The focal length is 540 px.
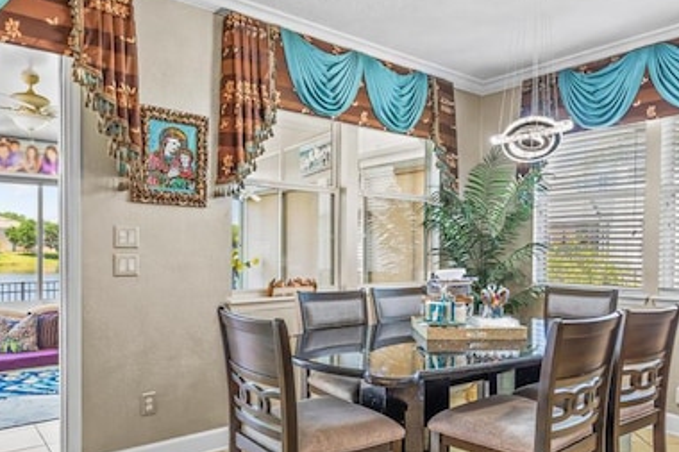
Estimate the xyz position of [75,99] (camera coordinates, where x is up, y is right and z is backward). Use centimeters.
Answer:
(64, -132, -281)

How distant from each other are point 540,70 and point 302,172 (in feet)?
6.73

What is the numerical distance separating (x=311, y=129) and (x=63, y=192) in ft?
5.73

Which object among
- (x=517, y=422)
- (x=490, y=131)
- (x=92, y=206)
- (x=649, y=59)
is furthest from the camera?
(x=490, y=131)

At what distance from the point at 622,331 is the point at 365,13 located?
246cm

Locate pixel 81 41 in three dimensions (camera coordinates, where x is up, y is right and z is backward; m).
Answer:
(0.87, -1.22, -2.66)

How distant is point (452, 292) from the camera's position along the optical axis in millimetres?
2444

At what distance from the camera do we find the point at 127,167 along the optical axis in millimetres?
2830

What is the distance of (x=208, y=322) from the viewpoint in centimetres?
321

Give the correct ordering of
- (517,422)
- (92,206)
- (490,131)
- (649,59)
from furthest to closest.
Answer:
(490,131) → (649,59) → (92,206) → (517,422)

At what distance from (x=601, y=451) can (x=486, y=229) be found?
8.38ft

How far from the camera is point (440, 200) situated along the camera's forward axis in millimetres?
4441

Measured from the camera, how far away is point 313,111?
11.9 ft

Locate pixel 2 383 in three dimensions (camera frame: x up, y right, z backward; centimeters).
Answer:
(-146, -309, -510)

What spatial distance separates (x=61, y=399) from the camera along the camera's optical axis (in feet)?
9.08

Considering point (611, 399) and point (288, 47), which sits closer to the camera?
point (611, 399)

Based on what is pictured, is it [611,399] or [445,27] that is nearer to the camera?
[611,399]

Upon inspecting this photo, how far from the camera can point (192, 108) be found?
10.4 ft

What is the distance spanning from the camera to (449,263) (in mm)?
4403

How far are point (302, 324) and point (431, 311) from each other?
27.6 inches

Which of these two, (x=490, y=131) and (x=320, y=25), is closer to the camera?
(x=320, y=25)

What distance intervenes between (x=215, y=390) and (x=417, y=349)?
1595mm

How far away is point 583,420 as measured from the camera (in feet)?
5.70
